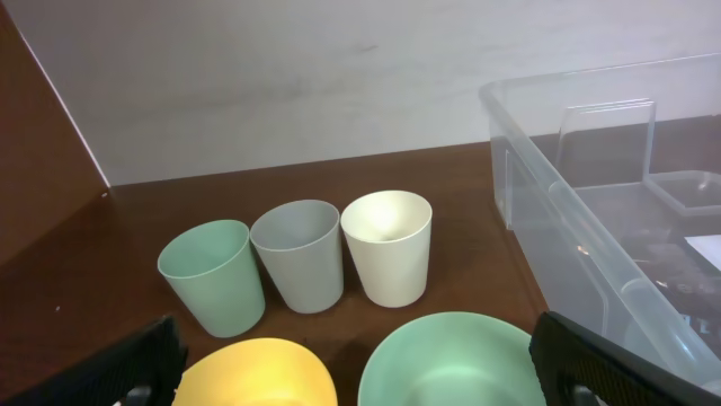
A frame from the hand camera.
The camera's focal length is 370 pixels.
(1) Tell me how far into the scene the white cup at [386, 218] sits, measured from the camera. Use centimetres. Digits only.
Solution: 35
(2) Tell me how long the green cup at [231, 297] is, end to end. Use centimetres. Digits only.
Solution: 10
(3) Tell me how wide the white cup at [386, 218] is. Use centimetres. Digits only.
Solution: 6
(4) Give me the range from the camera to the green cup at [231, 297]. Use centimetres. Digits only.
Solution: 30
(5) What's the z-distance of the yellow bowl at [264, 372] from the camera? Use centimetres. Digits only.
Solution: 26
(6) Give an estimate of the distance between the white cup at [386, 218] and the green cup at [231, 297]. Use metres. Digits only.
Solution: 0.15
